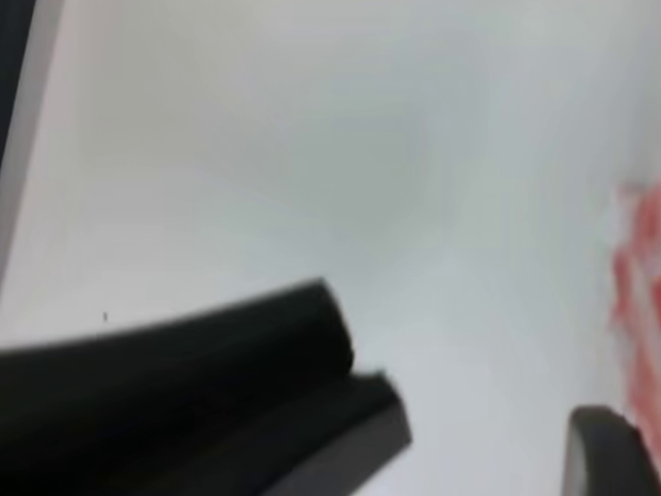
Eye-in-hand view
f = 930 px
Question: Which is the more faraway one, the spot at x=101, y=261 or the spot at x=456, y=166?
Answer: the spot at x=101, y=261

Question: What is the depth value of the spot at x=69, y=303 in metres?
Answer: 0.311 m

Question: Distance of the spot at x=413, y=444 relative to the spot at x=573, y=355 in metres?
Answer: 0.045 m

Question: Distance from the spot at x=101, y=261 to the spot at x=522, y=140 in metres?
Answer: 0.156 m

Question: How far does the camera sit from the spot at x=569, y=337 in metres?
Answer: 0.184 m

